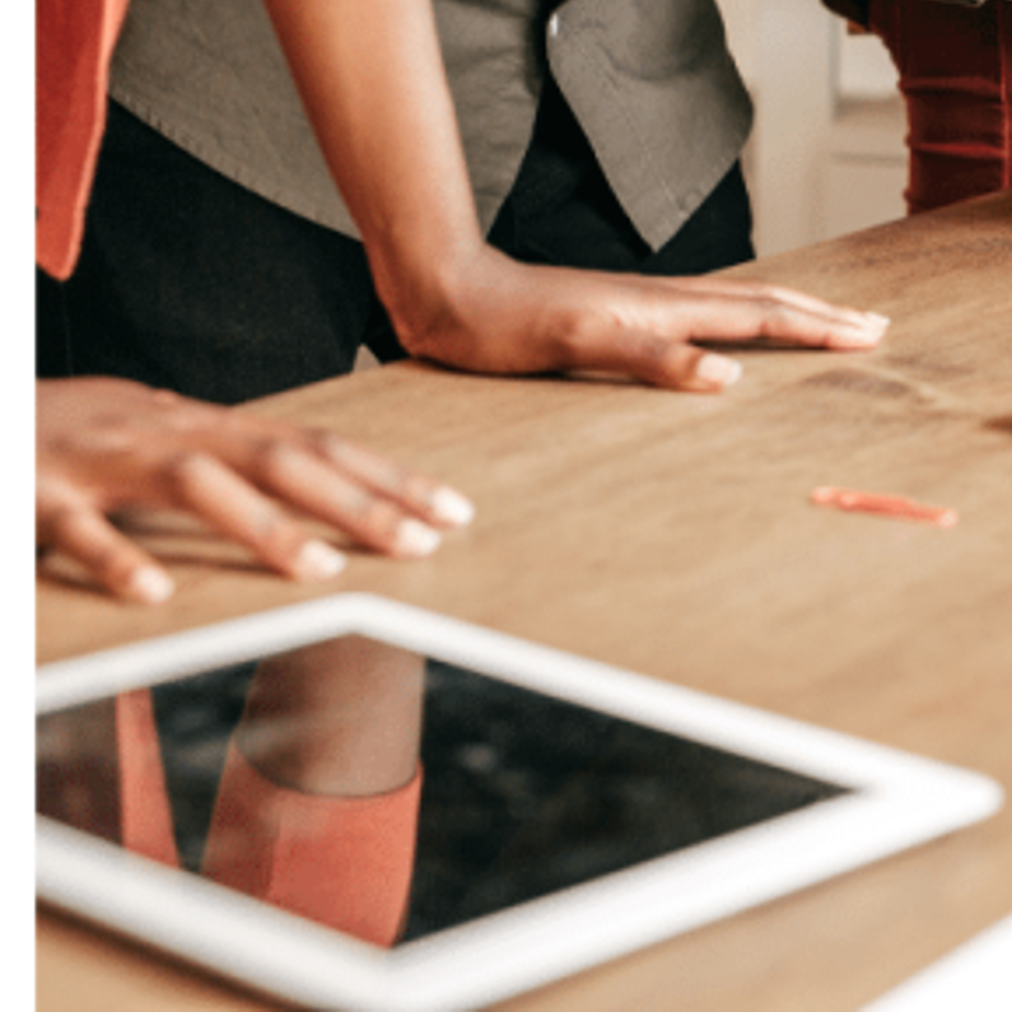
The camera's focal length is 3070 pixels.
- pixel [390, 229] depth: 1119 mm.
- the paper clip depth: 976 mm.
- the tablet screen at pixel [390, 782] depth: 771 mm.
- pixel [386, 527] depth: 926 mm.
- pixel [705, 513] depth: 972 mm.
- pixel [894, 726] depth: 828 mm.
